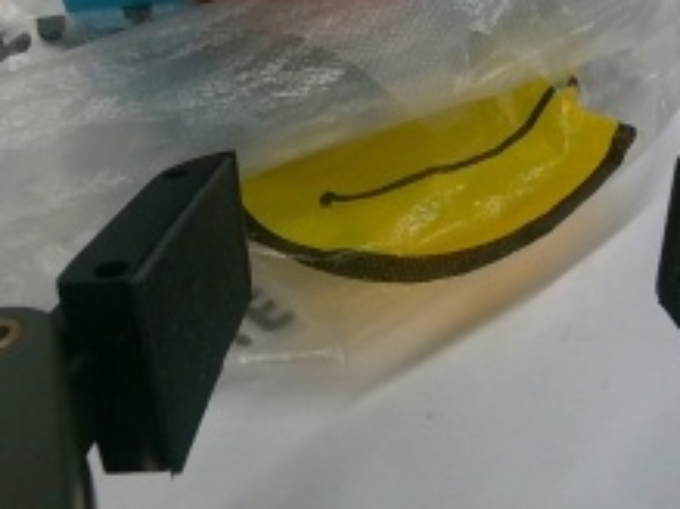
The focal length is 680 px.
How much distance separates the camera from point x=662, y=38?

8.5in

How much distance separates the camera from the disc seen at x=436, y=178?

5.8in

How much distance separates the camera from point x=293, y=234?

5.7in

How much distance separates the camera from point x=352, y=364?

6.1in

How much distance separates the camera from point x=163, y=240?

3.1in

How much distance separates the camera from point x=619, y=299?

6.5in

